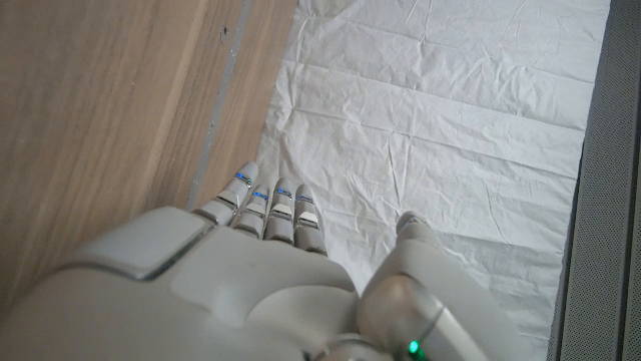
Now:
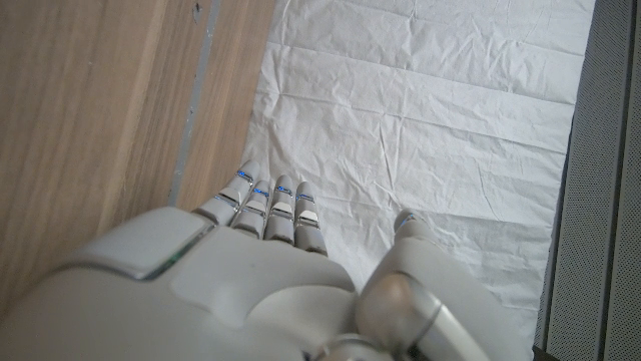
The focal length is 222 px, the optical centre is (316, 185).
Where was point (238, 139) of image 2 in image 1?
[251, 151]
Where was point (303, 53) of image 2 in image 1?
[316, 71]
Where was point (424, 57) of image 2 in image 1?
[433, 79]
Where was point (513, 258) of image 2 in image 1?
[522, 283]
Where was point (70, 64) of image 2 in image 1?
[118, 85]
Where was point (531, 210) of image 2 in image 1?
[541, 234]
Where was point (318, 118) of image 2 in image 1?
[329, 134]
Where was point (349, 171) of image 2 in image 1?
[356, 187]
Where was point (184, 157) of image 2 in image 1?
[202, 168]
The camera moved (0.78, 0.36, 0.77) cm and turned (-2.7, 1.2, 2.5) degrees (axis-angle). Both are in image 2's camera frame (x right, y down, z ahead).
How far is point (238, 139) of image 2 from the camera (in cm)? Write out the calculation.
Same point in image 1: (251, 151)
Lens distortion: small
Corrected for the turn = (251, 151) rotated by (2.7, -1.2, -2.5) degrees = (244, 143)
Disparity in x = 244 - 238 = 6 px, too small to triangulate
Depth: about 44.6 cm
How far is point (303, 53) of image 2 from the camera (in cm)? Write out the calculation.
Same point in image 1: (316, 71)
Lens distortion: small, but non-square pixels can throw off triangulation
Depth: about 52.0 cm
